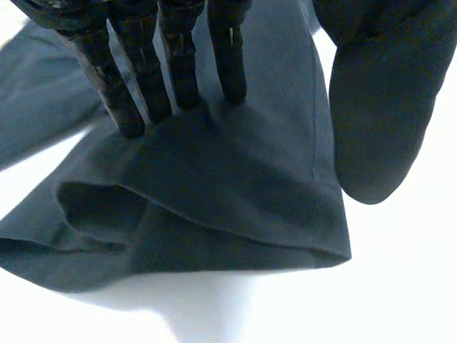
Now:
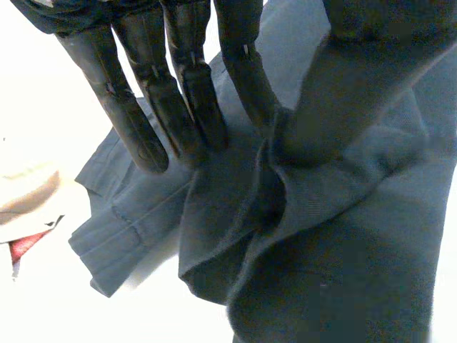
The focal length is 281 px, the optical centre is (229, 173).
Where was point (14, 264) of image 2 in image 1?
out of view
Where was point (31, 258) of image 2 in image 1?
out of view
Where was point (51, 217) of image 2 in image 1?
out of view
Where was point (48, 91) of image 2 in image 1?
out of view
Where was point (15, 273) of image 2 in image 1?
out of view
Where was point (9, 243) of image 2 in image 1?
out of view
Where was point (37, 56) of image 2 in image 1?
out of view
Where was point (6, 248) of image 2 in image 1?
out of view
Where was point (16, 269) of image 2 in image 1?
out of view
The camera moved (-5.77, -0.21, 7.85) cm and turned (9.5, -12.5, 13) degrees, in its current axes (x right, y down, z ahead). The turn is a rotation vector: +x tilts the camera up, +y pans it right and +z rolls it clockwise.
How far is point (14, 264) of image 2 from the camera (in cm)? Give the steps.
Same point in image 1: out of view, so can't triangulate
Depth ≈ 29.6 cm
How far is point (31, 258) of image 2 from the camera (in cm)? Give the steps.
Same point in image 1: out of view, so can't triangulate
Depth ≈ 29.6 cm
